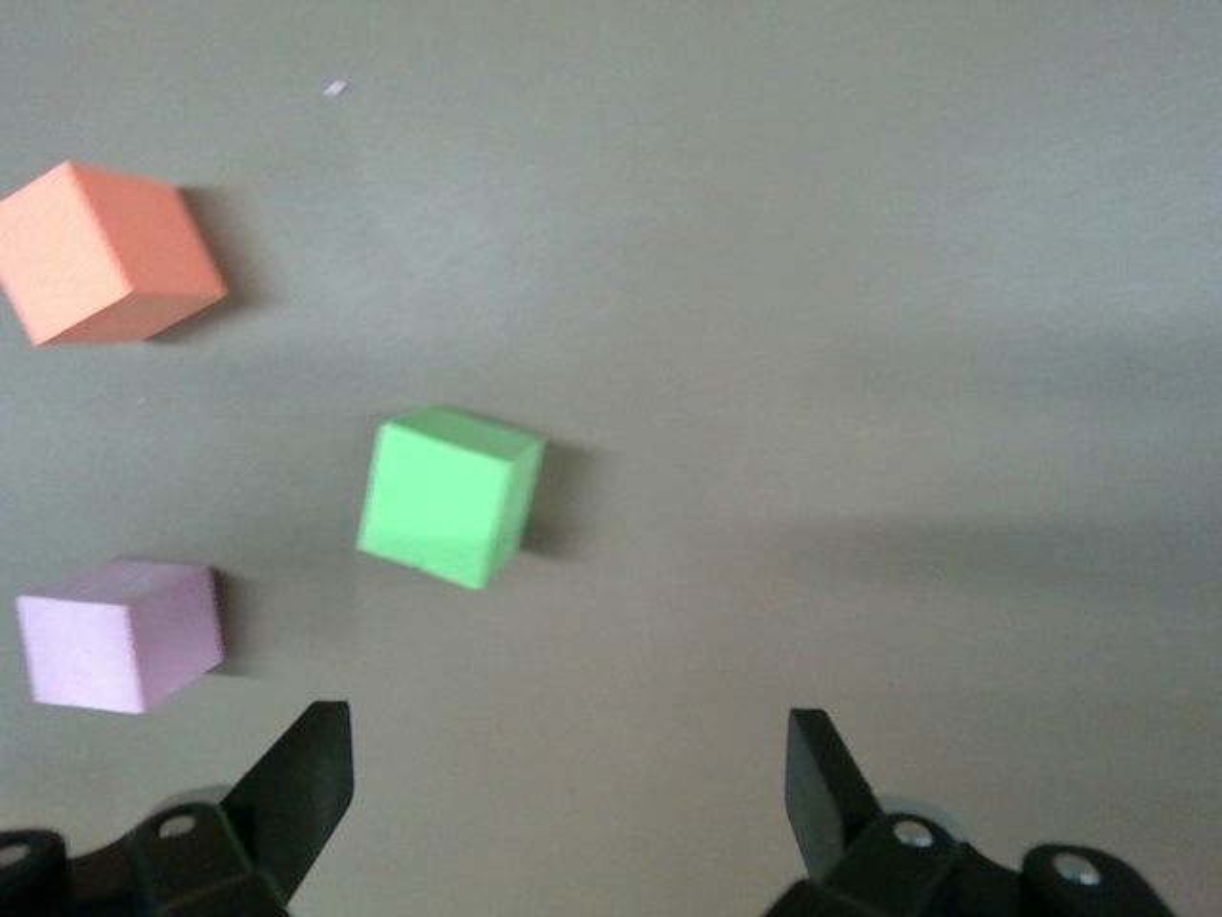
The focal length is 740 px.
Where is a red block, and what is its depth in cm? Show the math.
Pixel: (104, 253)
Edges: (55, 169), (140, 338)
Size in pixels = sqrt((140 - 55)^2 + (338 - 169)^2) = 189 px
True size: about 8.5 cm
Depth = focal length * true size / size in pixels = 740 * 8.5 / 189 = 33.3 cm
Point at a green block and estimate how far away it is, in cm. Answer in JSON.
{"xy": [451, 472], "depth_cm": 31.6}
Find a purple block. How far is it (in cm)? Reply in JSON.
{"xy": [125, 631], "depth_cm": 36.3}
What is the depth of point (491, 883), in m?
0.431
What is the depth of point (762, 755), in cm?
38.6
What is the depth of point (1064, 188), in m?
0.309
